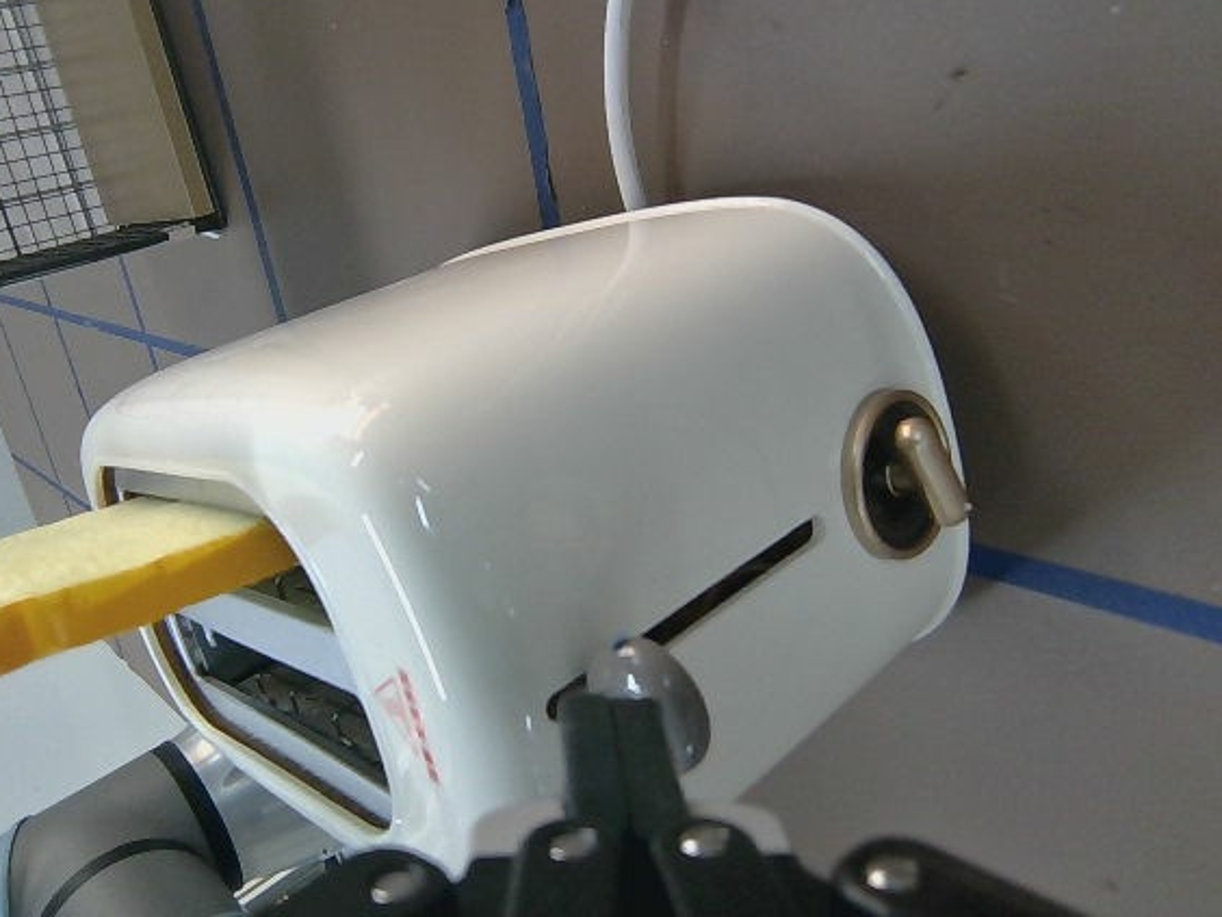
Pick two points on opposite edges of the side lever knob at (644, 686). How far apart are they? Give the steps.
Real size ≈ 2.2 cm
Endpoints: (606, 652), (709, 742)
Size in the image = √((709 − 606)² + (742 − 652)²) = 137 px
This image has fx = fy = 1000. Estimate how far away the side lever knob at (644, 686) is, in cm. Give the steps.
Distance = focal length × real size ÷ size in the image = 1000 × 2.2 ÷ 137 = 16.1 cm
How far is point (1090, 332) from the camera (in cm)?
23.0
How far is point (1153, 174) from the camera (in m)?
0.209
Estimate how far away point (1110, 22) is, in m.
0.205
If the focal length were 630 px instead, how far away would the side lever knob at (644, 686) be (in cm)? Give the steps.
Distance = focal length × real size ÷ size in the image = 630 × 2.2 ÷ 137 = 10.1 cm
